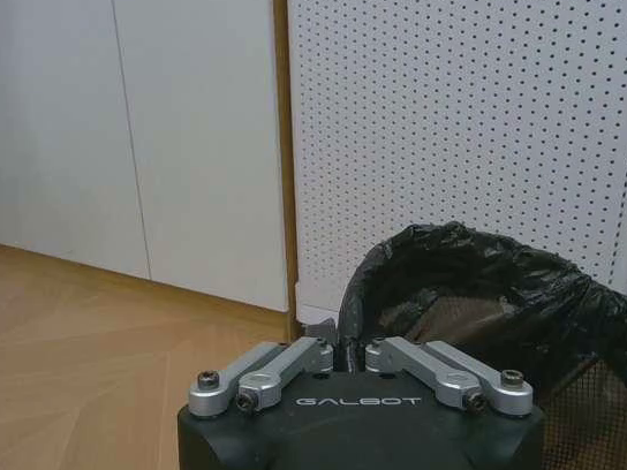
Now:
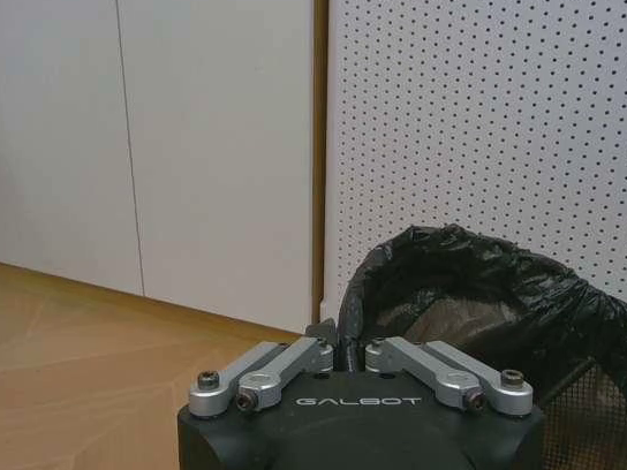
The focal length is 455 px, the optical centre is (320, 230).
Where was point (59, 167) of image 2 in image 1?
[77, 169]
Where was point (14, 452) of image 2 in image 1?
[34, 403]
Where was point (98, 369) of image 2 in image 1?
[108, 341]
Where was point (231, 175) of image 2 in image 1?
[214, 173]
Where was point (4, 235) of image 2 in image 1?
[36, 228]
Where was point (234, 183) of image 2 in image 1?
[218, 180]
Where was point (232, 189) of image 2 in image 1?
[216, 185]
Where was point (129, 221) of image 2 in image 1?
[135, 215]
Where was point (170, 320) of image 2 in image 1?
[174, 302]
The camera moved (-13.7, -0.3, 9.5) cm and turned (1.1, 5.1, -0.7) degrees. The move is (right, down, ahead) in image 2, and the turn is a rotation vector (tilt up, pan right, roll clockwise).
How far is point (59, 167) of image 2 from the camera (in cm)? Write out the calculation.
Match in image 1: (77, 169)
Lens distortion: small
Corrected for the turn = (77, 169) rotated by (-1.1, -5.1, 0.7) degrees = (24, 171)
Shift in x = 24 - 59 = -35 px
Pixels from centre = 24 - 320 = -296 px
Depth = (focal length · move right - pixels from centre · move ahead) / shift = (455 · (-13.7) - (-296) · 9.5) / (-35) = (-6233.5 - (-2812)) / (-35) = -3421.5 / (-35) = 97.8 cm
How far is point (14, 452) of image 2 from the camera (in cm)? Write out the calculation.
Match in image 1: (34, 403)
Lens distortion: small
Corrected for the turn = (34, 403) rotated by (-1.1, -5.1, 0.7) degrees = (-31, 421)
Shift in x = -31 - 14 = -45 px
Pixels from centre = -31 - 320 = -351 px
Depth = (focal length · move right - pixels from centre · move ahead) / shift = (455 · (-13.7) - (-351) · 9.5) / (-45) = (-6233.5 - (-3334.5)) / (-45) = -2899 / (-45) = 64.4 cm
